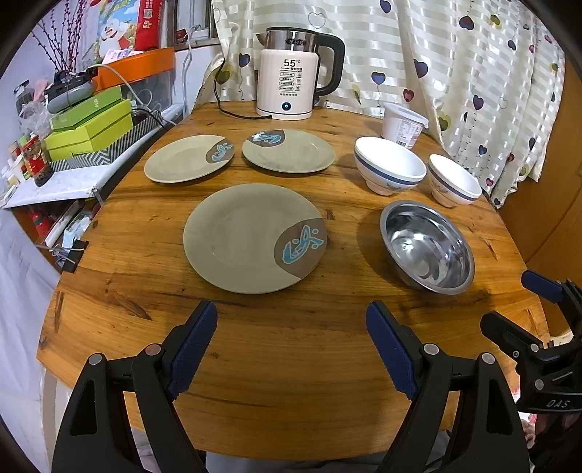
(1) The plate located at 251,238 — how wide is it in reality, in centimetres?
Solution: It's about 14.8 centimetres across.
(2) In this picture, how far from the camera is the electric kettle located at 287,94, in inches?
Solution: Around 16.9 inches.
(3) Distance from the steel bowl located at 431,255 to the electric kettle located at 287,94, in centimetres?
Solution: Roughly 44.2 centimetres in a straight line.
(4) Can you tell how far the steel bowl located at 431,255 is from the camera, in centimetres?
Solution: The camera is 24.0 centimetres from the steel bowl located at 431,255.
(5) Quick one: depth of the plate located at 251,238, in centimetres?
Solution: That's 23.2 centimetres.
